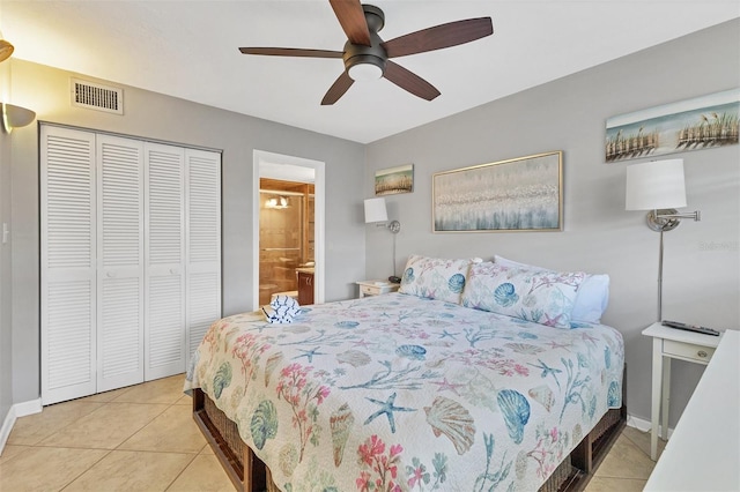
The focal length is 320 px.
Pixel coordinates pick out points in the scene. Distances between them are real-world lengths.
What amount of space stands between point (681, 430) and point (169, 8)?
2699 mm

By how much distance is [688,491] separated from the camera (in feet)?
1.86

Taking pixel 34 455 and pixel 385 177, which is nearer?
pixel 34 455

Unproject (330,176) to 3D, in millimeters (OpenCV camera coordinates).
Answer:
(-486, -853, 3951)

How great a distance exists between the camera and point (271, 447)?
4.19 feet

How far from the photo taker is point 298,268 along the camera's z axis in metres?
6.22

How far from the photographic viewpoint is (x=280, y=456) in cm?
122

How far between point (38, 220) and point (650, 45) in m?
4.32

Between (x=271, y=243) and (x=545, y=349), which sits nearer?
(x=545, y=349)

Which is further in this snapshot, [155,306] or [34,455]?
[155,306]

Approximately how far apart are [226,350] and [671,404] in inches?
107

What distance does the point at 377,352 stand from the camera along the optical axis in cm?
153

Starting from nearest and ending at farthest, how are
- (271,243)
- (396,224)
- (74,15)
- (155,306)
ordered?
(74,15) < (155,306) < (396,224) < (271,243)

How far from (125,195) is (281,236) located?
12.5 feet

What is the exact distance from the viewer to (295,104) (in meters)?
3.00

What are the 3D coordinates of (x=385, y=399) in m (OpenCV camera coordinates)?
(0.05, 0.53, 1.12)

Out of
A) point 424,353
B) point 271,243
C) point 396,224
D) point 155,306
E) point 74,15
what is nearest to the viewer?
point 424,353

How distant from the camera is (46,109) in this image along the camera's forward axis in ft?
7.69

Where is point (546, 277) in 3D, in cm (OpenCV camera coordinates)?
(118, 21, 216)

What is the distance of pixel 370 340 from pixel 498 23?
1.94 m

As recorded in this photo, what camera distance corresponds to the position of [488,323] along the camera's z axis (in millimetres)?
2021

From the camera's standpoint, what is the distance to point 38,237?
2332mm

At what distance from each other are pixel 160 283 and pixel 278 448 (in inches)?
88.1
